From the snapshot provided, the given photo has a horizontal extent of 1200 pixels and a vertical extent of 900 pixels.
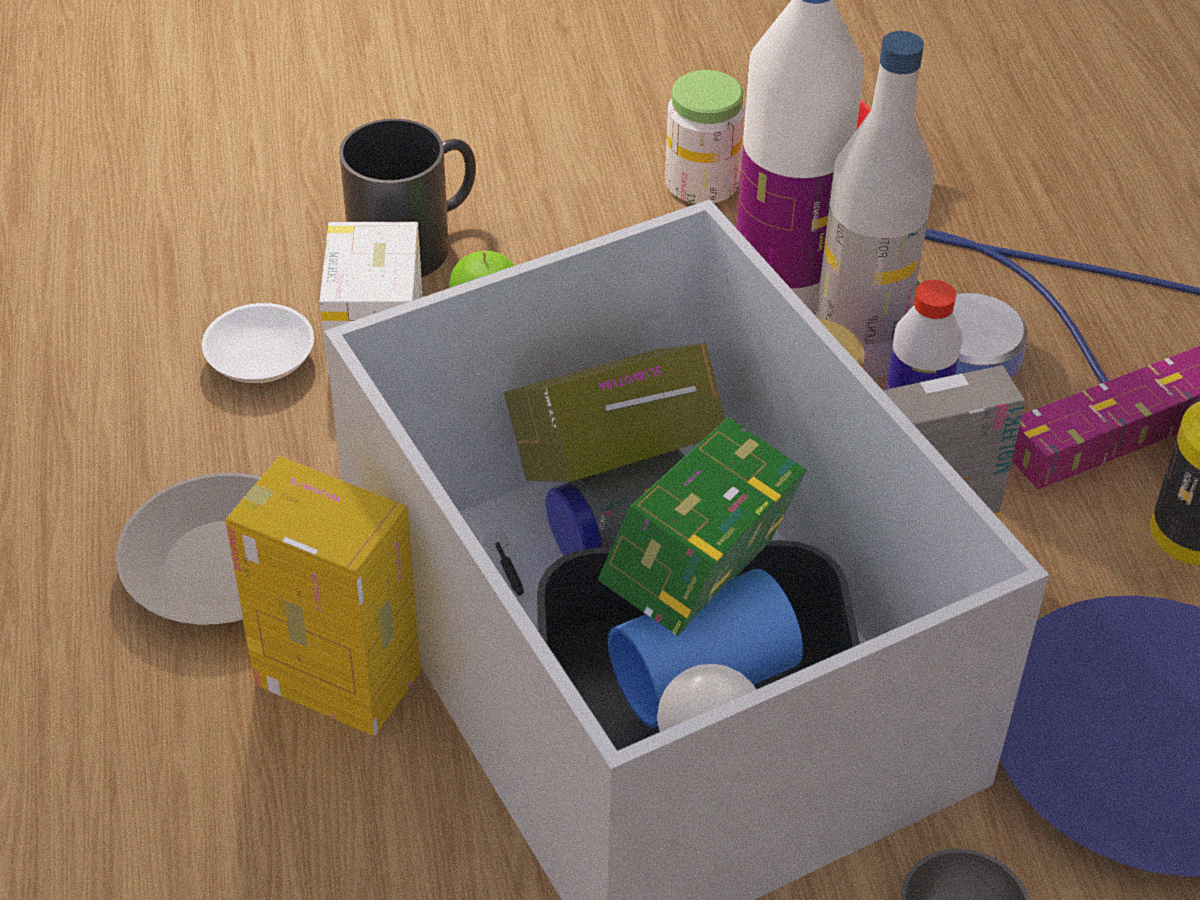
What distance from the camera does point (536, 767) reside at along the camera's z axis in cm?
125.4

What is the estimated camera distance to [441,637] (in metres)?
1.357

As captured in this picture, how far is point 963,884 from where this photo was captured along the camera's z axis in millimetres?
1316

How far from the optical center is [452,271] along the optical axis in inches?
65.91

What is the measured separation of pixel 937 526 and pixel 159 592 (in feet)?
1.852

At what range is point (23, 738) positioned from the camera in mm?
1392

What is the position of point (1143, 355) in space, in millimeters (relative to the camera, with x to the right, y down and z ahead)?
(449, -78, 1673)

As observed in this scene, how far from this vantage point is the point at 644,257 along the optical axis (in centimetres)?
145.2

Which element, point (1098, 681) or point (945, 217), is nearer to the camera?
point (1098, 681)

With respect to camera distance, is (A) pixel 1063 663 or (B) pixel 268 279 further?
(B) pixel 268 279

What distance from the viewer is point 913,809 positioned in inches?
52.76

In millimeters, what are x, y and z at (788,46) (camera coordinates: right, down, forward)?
(141, -303, 1520)

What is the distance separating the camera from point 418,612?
139.1 centimetres

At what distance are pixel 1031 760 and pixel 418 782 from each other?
0.416 metres

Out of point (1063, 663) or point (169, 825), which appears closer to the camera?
point (169, 825)

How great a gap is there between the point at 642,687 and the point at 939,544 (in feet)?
0.738

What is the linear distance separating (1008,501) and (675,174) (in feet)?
1.437

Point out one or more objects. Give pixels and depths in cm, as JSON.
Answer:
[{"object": "plug", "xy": [510, 571], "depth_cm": 148.7}]
